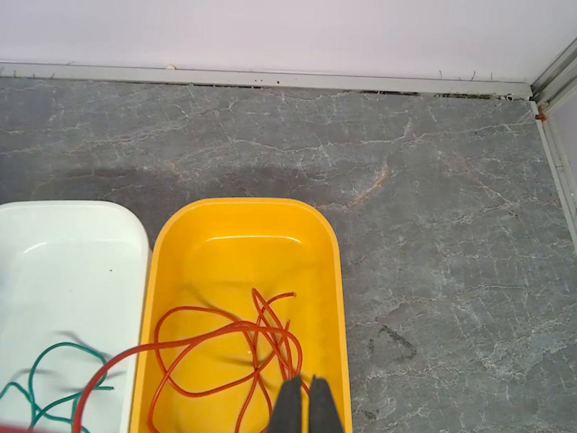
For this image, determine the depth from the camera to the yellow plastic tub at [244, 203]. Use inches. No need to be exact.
Somewhere near 13 in.
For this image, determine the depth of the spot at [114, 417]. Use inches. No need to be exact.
Somewhere near 13 in.
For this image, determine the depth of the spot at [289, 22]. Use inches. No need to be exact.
Somewhere near 16 in.
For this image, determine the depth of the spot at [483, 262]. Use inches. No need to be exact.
Somewhere near 16 in.
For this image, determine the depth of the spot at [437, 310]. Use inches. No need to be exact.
Somewhere near 15 in.
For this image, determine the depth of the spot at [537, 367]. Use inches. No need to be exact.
Somewhere near 14 in.
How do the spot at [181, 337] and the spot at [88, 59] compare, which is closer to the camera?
That would be the spot at [181, 337].
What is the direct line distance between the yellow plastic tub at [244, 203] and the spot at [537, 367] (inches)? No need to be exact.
Approximately 13 in.
